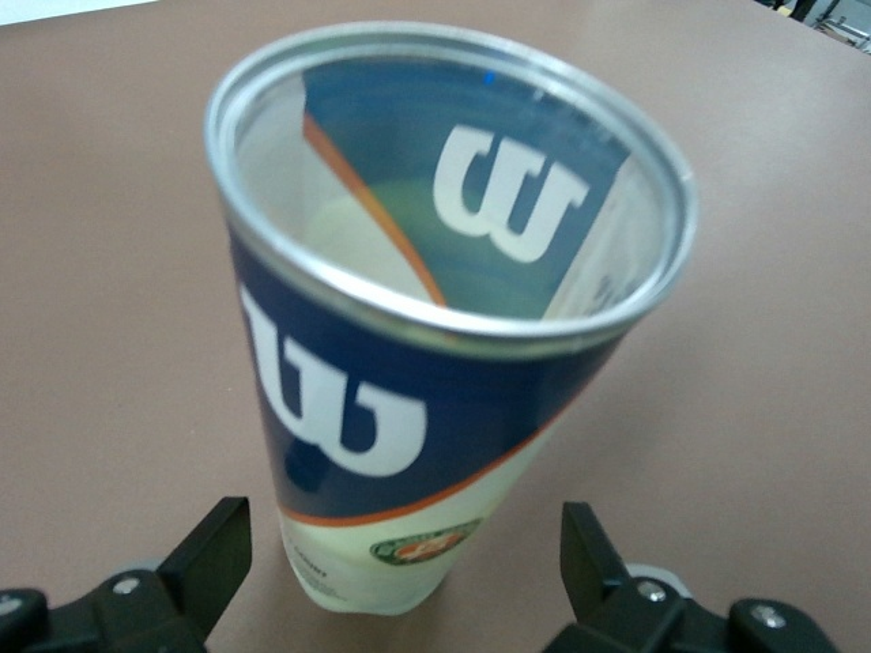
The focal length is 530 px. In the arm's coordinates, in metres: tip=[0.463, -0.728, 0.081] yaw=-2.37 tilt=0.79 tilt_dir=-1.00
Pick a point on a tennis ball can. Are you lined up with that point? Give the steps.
Tennis ball can: pixel (408, 408)
Spot straight below the gripper: (381, 597)
Offset right in the image: about -0.012 m (as if seen from straight overhead; perspective puts the point's pixel right of the landing spot)
Offset up in the image: about -0.015 m (as if seen from straight overhead; perspective puts the point's pixel above the landing spot)
Image right, in the arm's axes = (cos(yaw), sin(yaw)) = (cos(-2.37), sin(-2.37)) = (-0.717, -0.697)
Image up, in the arm's axes = (-sin(yaw), cos(yaw)) = (0.697, -0.717)
Move = offset right * image right + offset up * image up = -0.012 * (-0.717, -0.697) + (-0.015) * (0.697, -0.717) = (-0.002, 0.019) m
Goal = tip + move = (0.463, -0.728) + (-0.002, 0.019) = (0.461, -0.709) m
Distance to move = sqrt((-0.002)^2 + 0.019^2) = 0.019 m
Lined up (within 0.02 m)? 0.019 < 0.02, so yes
